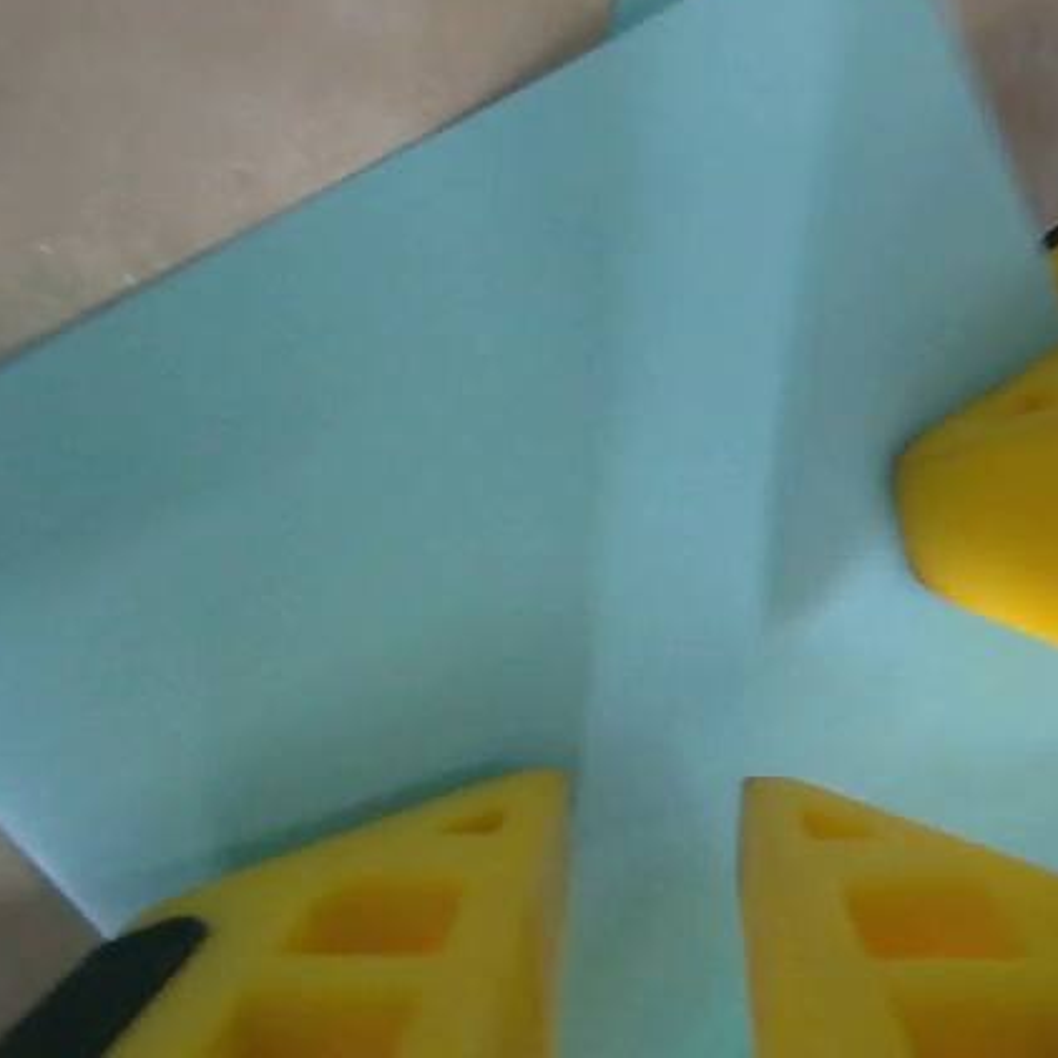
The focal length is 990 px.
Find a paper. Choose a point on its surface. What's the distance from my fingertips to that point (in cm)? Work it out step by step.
Where the fingertips would meet: at (655, 824), depth ≈ 9.4 cm
Paper: at (481, 468), depth ≈ 8.8 cm
Ahead = object depth - fingertip depth = 8.8 - 9.4 = -0.6 cm
Right of the fingertips ≈ -1.6 cm
Down from the fingertips ≈ -3.4 cm
Distance = sqrt(ahead^2 + right^2 + down^2) = sqrt((-0.6)^2 + (-1.6)^2 + (-3.4)^2) = 3.8 cm
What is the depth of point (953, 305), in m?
0.101
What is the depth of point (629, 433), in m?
0.095
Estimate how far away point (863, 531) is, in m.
0.104
